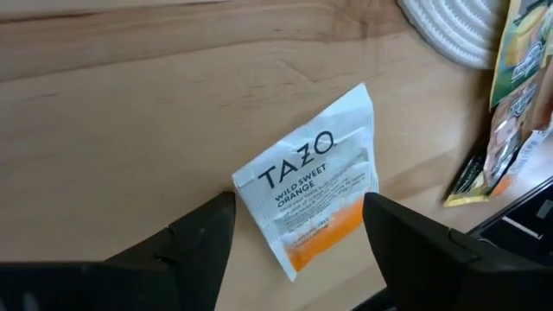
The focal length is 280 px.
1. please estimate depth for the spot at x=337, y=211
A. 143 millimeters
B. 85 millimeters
A
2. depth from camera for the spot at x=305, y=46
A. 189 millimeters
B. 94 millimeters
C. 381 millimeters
B
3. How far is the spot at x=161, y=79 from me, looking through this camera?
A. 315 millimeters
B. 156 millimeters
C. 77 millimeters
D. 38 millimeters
C
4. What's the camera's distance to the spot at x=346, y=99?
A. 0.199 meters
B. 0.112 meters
B
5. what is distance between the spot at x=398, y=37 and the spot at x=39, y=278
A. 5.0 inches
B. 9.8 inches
A
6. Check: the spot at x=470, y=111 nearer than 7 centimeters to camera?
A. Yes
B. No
B
